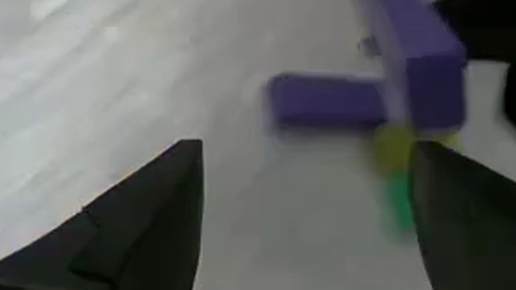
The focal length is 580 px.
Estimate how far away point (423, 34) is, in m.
0.154
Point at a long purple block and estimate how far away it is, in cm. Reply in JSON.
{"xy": [316, 101], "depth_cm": 31.3}
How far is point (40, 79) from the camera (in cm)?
25.9
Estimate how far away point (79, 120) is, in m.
0.260
